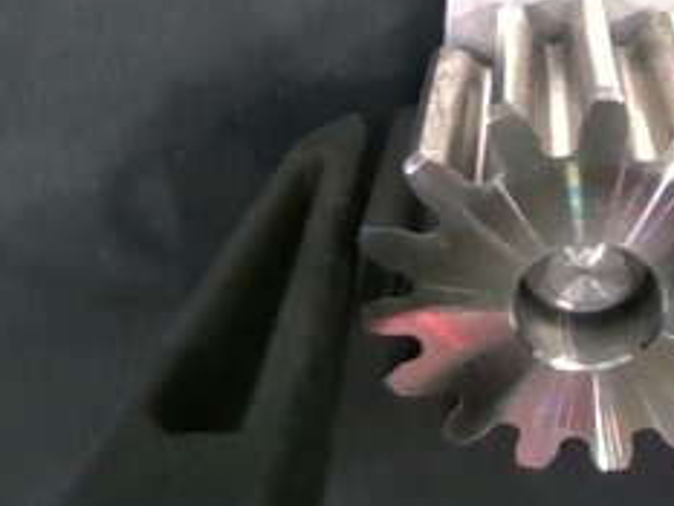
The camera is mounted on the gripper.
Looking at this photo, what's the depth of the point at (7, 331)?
16.6 cm

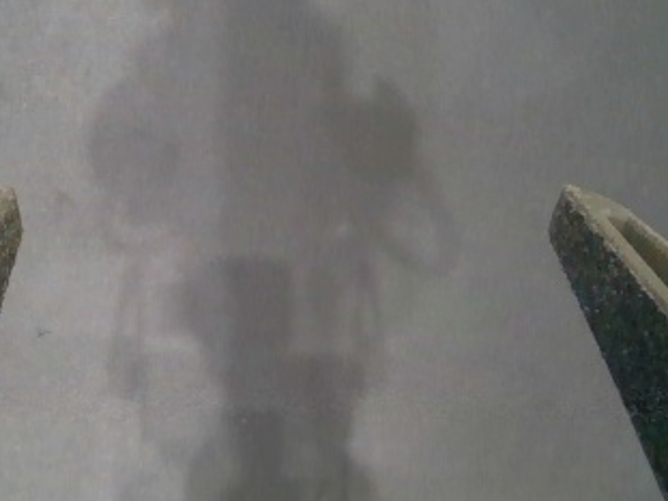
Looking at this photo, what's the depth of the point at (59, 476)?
34.1 cm

